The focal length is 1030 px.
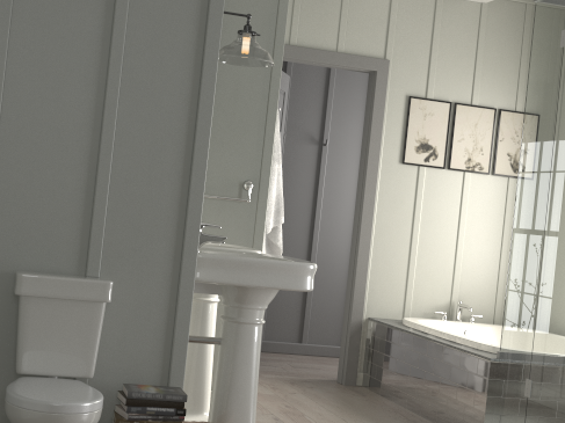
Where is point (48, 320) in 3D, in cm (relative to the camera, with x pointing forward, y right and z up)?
(346, -80, -37)

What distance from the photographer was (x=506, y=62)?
7.17 metres

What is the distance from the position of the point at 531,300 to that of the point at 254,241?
58.8 inches

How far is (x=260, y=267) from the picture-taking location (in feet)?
13.0

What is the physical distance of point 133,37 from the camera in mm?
3636

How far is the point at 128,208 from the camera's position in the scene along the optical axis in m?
3.65

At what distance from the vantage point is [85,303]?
3493mm

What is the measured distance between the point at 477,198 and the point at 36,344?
430cm

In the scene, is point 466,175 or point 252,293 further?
point 466,175

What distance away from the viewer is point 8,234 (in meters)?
3.53

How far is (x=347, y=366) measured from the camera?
22.5 ft

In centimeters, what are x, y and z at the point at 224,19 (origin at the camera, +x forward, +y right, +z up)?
(553, -31, 104)

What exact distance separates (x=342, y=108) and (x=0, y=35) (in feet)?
16.2

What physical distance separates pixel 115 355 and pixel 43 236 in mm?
494

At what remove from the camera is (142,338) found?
3.67 metres

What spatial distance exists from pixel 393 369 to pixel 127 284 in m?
3.14

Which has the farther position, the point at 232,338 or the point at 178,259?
the point at 232,338

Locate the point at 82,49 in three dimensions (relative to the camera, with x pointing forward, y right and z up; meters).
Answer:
(3.58, -0.70, 0.57)

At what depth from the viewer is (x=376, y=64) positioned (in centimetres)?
687

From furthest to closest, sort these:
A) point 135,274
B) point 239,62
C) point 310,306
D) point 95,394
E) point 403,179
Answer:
point 310,306, point 403,179, point 239,62, point 135,274, point 95,394

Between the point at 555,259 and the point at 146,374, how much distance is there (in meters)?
2.20

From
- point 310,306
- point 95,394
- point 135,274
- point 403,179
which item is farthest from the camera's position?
point 310,306

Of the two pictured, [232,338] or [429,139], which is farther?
[429,139]
